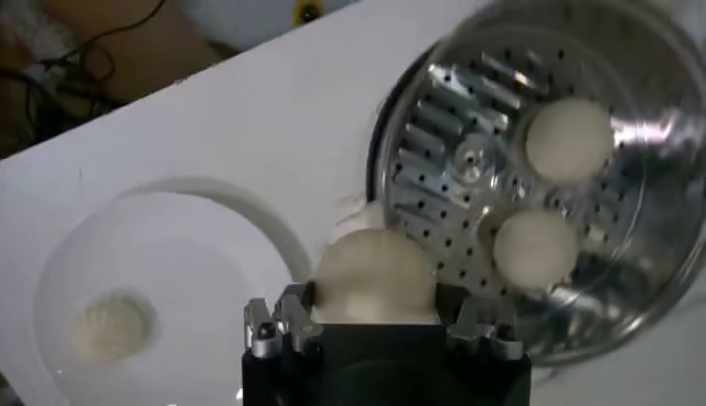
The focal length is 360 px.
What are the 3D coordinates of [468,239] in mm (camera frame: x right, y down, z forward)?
(109, 35, 355)

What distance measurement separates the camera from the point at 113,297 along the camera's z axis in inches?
17.99

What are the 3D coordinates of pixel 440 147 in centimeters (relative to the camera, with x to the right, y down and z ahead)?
(7.9, -5.4, 34.1)

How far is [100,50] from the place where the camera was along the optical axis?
104.8 cm

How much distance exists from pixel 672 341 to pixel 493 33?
53.9cm

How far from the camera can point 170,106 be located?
444 mm

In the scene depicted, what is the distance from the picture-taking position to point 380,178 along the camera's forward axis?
1.012 ft

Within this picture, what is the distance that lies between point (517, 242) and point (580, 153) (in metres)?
0.094

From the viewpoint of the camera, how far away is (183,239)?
459 millimetres

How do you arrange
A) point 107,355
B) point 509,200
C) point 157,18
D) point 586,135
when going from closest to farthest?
point 586,135
point 509,200
point 107,355
point 157,18

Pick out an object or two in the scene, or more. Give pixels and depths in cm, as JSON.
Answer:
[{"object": "steamer", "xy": [662, 167], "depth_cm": 35.0}]

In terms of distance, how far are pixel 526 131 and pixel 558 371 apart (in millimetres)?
409

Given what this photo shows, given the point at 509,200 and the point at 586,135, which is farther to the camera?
the point at 509,200

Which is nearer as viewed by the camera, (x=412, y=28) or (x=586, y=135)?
(x=586, y=135)

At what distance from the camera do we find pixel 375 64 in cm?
46.9

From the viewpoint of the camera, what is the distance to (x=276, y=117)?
0.461 m

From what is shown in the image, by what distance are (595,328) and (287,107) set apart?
0.406m

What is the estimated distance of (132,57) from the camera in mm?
1062
